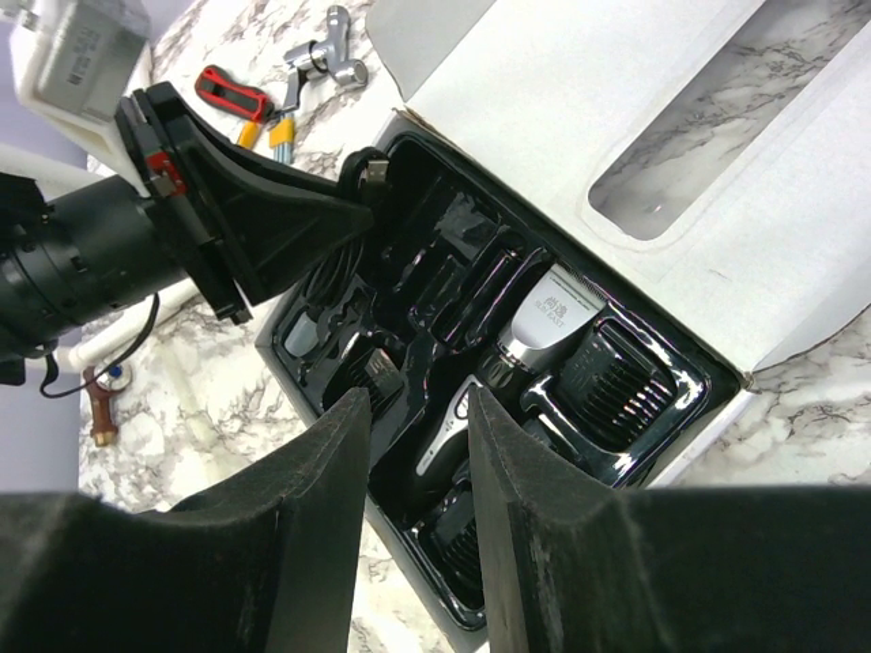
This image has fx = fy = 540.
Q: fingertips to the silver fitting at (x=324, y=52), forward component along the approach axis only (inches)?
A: 15.9 in along the approach axis.
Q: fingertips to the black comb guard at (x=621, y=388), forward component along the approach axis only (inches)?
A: 2.5 in along the approach axis.
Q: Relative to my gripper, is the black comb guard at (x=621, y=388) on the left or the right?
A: Pretty sure it's right.
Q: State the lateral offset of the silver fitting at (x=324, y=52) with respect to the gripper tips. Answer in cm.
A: Just about 9.1 cm left.
